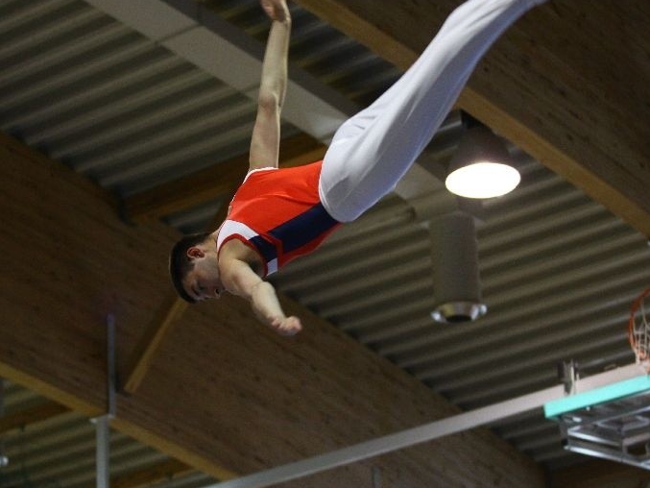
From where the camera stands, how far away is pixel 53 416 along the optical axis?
48.9 feet

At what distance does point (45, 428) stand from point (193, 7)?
6.42m

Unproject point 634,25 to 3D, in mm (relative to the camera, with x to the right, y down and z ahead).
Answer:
(2048, -1447, 12094)

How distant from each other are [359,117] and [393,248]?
7.80 metres

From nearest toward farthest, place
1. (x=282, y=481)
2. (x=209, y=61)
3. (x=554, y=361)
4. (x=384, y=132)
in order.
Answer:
(x=384, y=132) < (x=209, y=61) < (x=282, y=481) < (x=554, y=361)

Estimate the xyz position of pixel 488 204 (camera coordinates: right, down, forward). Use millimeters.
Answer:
(1241, -303, 13866)

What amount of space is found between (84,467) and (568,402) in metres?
7.19

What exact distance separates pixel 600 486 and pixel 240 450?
4.66m

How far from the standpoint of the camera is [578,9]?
38.0ft

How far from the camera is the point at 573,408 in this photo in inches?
430

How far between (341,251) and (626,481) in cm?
438

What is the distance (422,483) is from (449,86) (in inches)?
384

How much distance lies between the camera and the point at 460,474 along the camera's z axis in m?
16.3

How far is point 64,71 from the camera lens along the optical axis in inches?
489

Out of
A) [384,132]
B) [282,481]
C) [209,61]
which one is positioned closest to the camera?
[384,132]

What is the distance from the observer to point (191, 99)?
12.7m

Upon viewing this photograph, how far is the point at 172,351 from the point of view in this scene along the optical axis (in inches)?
539

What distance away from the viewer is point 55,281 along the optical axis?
1289 cm

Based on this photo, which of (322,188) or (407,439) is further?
(407,439)

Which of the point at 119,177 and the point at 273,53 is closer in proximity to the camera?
the point at 273,53

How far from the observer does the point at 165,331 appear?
1306 centimetres

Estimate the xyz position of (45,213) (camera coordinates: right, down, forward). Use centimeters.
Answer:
(-198, -21, 1291)

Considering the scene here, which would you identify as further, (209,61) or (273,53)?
(209,61)
